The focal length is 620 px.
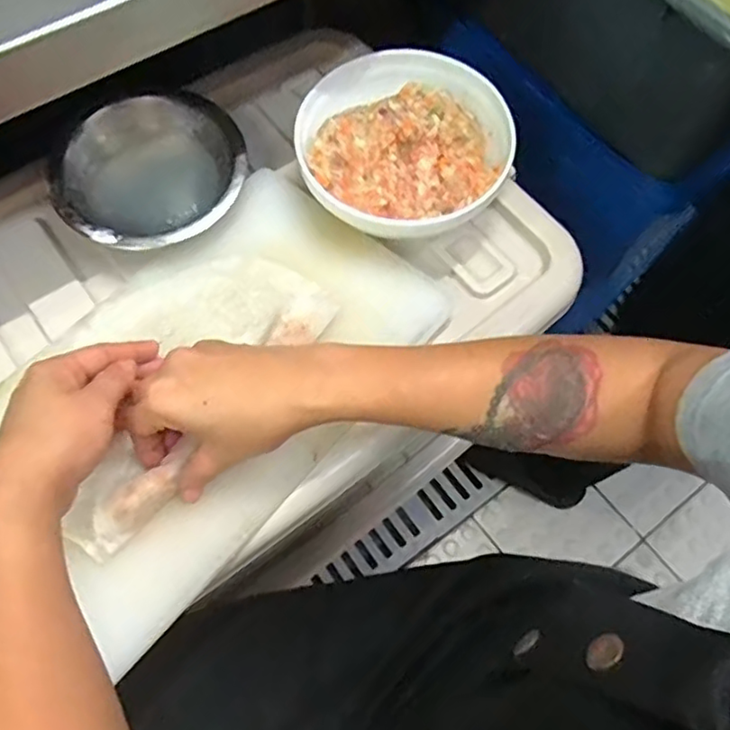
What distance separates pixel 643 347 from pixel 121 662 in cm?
34.6

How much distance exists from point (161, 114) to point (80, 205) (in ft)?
0.330

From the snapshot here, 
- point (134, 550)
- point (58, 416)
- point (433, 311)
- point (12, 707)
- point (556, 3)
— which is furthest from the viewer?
point (556, 3)

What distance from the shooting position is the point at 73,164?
487 mm

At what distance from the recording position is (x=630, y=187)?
691 millimetres

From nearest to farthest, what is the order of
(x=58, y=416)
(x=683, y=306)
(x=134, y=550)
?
(x=58, y=416)
(x=134, y=550)
(x=683, y=306)

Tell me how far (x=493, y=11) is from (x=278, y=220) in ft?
1.112

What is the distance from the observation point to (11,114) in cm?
55.4

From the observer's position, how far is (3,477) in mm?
308

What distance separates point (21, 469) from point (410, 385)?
8.11 inches

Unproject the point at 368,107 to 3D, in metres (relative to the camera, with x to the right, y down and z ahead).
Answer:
(0.003, -0.208, 0.503)

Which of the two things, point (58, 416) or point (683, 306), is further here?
point (683, 306)

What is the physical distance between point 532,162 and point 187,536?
1.949ft

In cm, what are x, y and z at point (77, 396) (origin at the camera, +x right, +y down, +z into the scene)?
(-16.3, 1.8, 35.2)

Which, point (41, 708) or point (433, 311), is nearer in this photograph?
point (41, 708)

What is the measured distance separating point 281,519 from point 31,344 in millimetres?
237

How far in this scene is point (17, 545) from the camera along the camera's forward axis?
28.9cm

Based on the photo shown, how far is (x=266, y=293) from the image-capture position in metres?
0.477

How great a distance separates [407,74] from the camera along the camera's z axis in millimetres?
523

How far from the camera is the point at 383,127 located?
48.4 centimetres

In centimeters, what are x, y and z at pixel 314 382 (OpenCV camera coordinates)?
(-2.8, 1.0, 34.5)

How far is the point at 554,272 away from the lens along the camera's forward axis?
51.4cm
